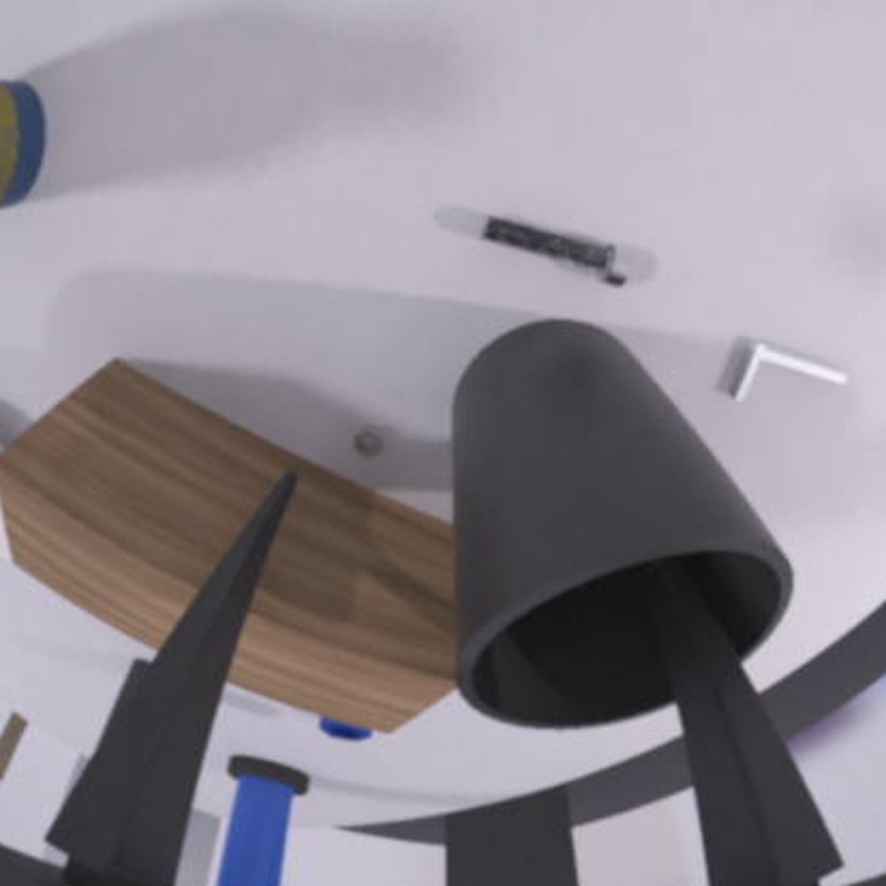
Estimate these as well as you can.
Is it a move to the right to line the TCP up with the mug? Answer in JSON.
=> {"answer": true}
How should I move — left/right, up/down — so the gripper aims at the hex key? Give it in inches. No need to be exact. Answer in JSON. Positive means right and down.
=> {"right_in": 5, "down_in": -1}
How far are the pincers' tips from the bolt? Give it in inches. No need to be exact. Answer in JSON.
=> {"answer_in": 3}
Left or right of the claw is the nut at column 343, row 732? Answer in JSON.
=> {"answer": "left"}
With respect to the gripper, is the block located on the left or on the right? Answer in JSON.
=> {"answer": "left"}
